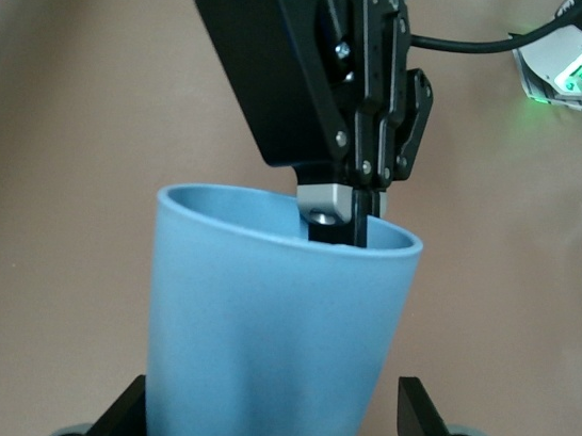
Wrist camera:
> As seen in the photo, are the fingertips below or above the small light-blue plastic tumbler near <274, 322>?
below
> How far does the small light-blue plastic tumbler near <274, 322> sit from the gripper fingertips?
around 65 millimetres
